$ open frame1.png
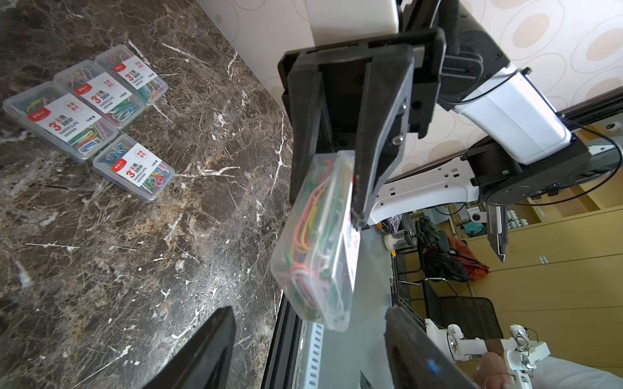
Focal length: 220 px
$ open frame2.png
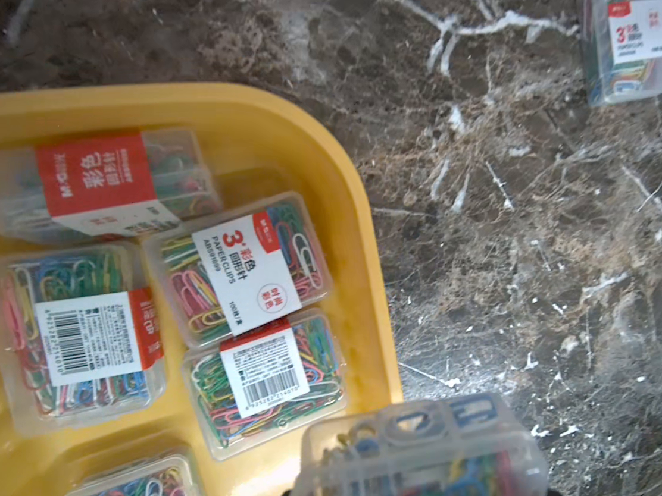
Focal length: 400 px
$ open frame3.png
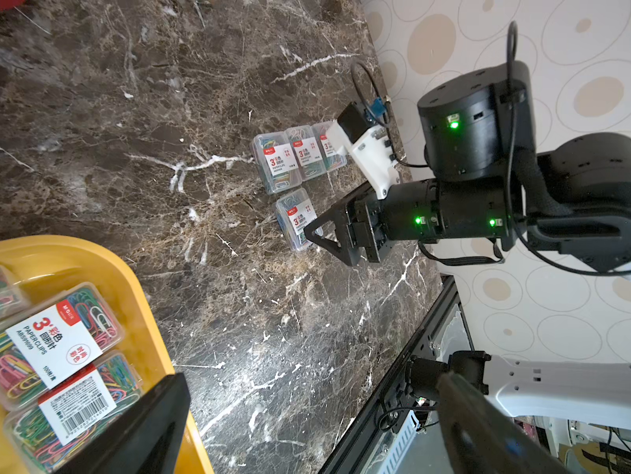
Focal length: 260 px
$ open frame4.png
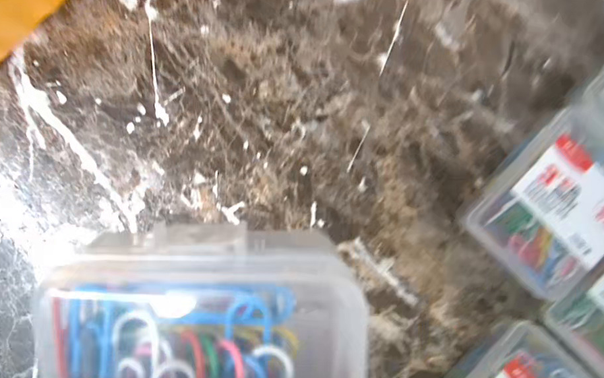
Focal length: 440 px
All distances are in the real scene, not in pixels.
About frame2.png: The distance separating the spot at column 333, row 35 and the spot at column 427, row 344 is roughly 6.7 inches.
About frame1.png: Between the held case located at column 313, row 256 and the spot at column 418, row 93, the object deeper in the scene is the spot at column 418, row 93.
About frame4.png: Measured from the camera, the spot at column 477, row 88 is 9.4 inches away.
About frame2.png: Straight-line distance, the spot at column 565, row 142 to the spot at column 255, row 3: 7.7 inches.
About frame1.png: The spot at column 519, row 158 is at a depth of 12.7 inches.
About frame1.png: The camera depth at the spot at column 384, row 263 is 33.1 inches.
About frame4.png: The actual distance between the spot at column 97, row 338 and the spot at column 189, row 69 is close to 6.8 inches.
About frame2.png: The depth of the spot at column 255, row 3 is 8.7 inches.
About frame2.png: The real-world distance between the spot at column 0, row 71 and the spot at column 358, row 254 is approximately 6.6 inches.
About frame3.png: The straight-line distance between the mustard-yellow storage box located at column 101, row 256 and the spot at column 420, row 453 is 23.4 inches.
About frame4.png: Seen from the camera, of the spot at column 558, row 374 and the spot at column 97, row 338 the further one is the spot at column 558, row 374.
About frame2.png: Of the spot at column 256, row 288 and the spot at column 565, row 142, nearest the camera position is the spot at column 256, row 288.
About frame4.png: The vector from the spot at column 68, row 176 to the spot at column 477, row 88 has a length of 8.2 inches.
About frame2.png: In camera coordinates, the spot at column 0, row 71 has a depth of 8.2 inches.
